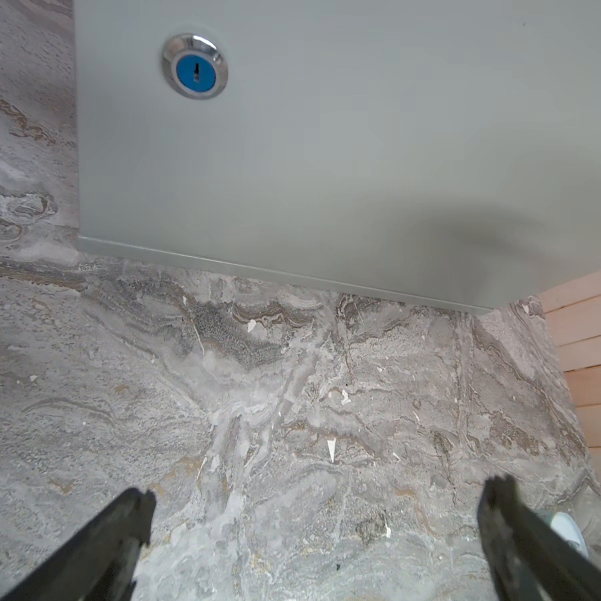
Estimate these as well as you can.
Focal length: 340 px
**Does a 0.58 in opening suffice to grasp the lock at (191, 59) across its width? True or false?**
False.

